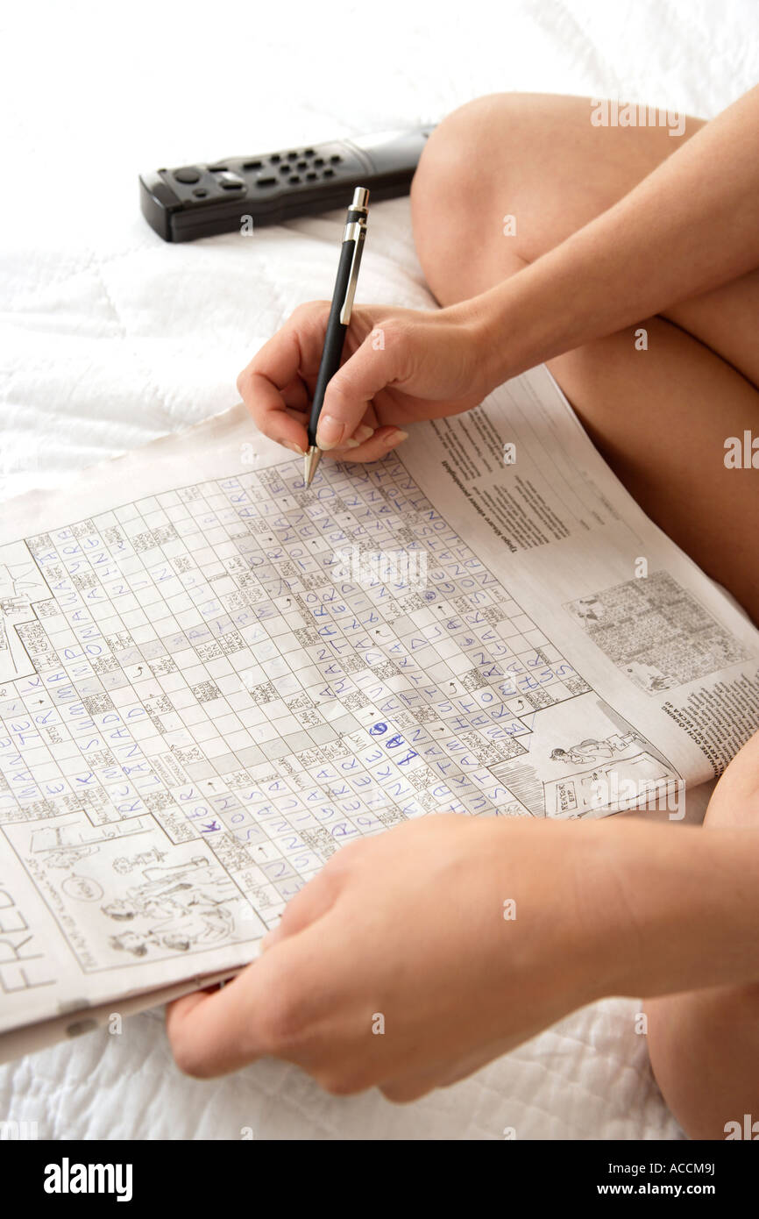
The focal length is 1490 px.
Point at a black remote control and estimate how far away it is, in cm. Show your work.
Location: (277, 183)
Opposite edges: (143, 212), (421, 153)
Apparent size = √((421 - 143)² + (212 - 153)²) = 284 px
True size ≈ 16.5 cm
Depth = focal length × true size / apparent size = 1490 × 16.5 / 284 = 86.6 cm
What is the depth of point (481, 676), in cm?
66.0
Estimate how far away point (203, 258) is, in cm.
82.8
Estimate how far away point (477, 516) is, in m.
0.729
